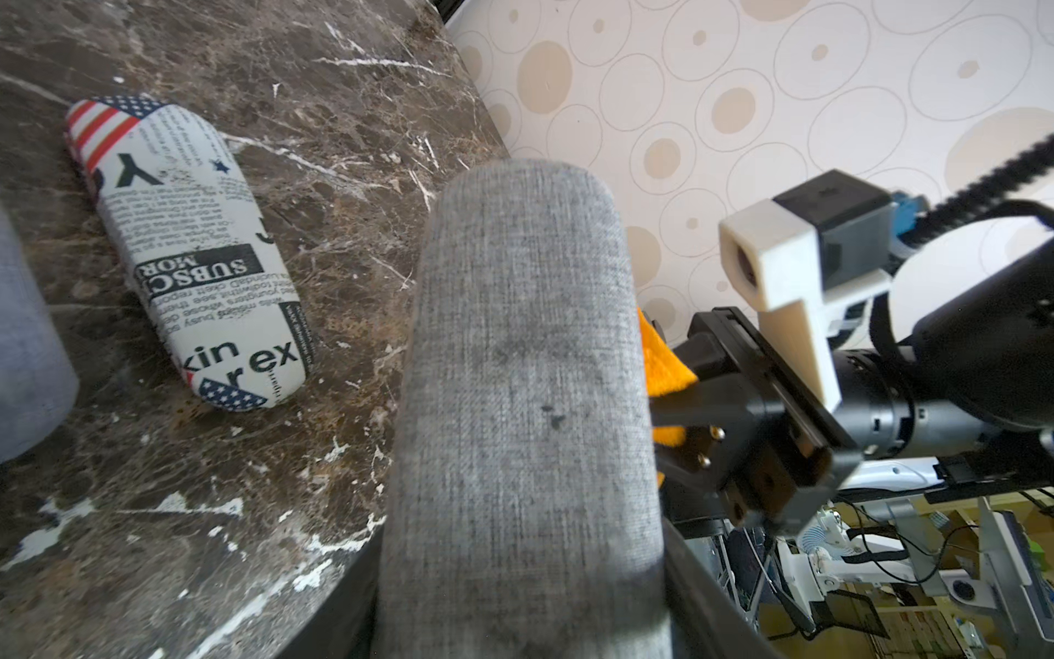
closer to camera: the grey fabric eyeglass case at column 524, row 399 or the bunched orange cloth at column 665, row 368? the grey fabric eyeglass case
How far does the newspaper-print case at column 188, row 245 extend at its longest? Give it in centimeters. A rough figure will do. 16 cm
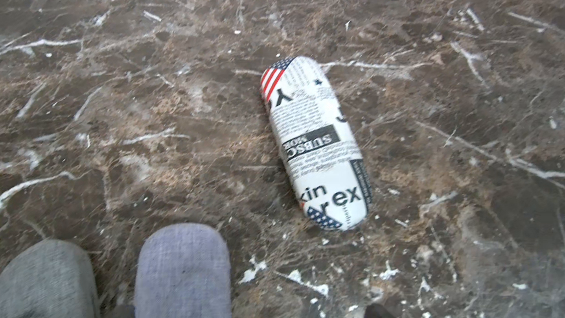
closer to camera: the white newspaper-print case at column 316, row 143 or the blue-grey case at column 182, row 311? the blue-grey case
How far does the white newspaper-print case at column 316, row 143 extend at its longest? Give it in centimeters. A rough figure will do. 16 cm
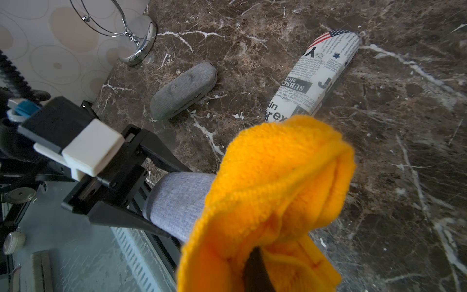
closer to camera: the dark grey case at column 184, row 91 or the newspaper-print case at column 315, row 78? the newspaper-print case
How far does the dark grey case at column 184, row 91 extend at its longest? Give it in centimeters. A rough figure will do. 17 cm
